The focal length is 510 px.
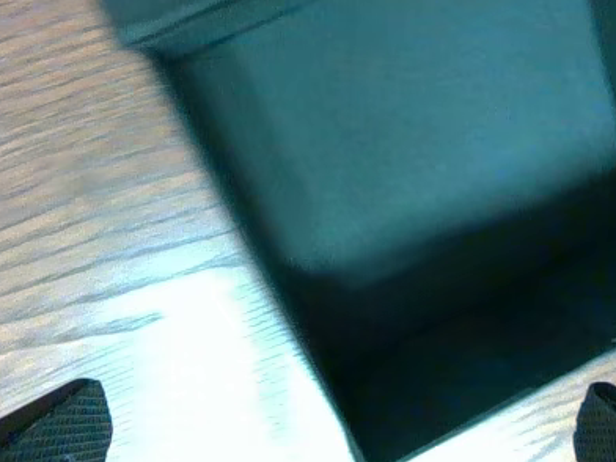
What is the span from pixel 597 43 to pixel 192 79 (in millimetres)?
197

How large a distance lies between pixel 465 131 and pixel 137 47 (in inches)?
6.29

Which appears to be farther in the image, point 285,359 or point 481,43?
point 285,359

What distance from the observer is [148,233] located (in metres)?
0.246

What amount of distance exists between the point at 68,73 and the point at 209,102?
60 mm

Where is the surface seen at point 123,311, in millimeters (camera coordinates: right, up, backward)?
(-90, -39, -255)

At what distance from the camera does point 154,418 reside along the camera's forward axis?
273 millimetres

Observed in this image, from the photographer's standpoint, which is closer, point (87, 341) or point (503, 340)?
point (503, 340)

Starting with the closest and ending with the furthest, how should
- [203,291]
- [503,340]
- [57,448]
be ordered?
[57,448] < [503,340] < [203,291]

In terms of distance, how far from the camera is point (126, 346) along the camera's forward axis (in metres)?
0.260

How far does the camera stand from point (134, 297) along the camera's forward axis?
0.253 meters

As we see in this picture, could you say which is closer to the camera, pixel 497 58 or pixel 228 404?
pixel 497 58

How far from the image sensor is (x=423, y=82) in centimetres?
24.0

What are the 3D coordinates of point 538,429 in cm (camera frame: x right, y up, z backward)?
(14.3, -12.3, -30.7)

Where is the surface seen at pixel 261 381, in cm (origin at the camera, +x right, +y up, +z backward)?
(-2.4, -8.0, -27.5)

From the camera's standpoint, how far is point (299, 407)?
0.926 feet

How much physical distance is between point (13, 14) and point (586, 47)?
0.261 m

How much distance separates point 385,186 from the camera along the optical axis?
251mm

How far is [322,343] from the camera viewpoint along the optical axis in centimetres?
27.0

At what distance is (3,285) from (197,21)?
0.166 m

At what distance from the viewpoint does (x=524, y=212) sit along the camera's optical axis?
0.867ft

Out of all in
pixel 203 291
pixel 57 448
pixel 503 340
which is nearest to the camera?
pixel 57 448
